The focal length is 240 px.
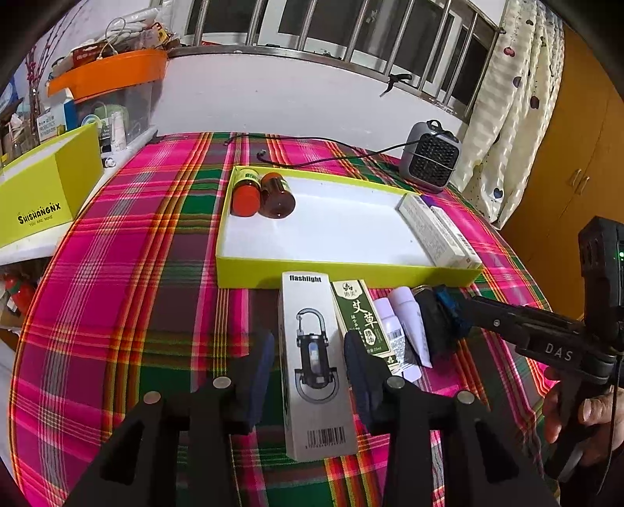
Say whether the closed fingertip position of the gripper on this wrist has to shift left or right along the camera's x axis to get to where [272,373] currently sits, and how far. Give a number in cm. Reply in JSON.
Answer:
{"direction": "left", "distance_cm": 2.4}

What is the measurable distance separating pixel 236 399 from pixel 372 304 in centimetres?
11.0

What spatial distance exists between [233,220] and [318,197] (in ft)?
0.381

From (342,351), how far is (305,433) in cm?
4.7

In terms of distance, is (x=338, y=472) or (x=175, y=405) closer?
(x=175, y=405)

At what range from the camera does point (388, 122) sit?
64.2 cm

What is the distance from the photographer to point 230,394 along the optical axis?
0.235ft

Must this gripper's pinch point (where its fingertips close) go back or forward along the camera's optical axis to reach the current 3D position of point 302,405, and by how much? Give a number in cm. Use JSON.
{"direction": "back", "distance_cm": 3.3}

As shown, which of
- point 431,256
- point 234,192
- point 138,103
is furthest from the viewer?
point 138,103

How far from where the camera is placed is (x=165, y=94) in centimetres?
41.5

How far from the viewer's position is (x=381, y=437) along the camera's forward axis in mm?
126

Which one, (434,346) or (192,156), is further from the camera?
(192,156)

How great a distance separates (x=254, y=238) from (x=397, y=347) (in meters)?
0.155

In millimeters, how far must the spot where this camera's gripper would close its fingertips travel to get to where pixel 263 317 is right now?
52

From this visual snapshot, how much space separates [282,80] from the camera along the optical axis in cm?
48.7

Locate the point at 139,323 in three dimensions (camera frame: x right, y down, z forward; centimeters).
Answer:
(-12.4, 3.6, 14.0)

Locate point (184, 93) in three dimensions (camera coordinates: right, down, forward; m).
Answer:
(-0.333, -0.480, 0.434)

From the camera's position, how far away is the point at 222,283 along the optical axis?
0.172 meters

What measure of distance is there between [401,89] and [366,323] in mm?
791

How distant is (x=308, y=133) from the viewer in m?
0.628

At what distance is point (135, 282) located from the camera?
160mm

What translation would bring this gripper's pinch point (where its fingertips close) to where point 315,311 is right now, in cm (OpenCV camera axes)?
(0.4, -1.4, 0.1)

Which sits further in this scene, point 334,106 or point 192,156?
point 334,106

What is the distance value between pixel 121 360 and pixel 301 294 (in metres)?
0.135

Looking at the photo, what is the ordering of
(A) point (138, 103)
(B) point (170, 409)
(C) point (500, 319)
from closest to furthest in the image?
(B) point (170, 409)
(C) point (500, 319)
(A) point (138, 103)

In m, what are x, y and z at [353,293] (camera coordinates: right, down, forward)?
(0.030, 0.013, 0.160)

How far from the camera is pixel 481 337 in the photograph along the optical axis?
0.653ft
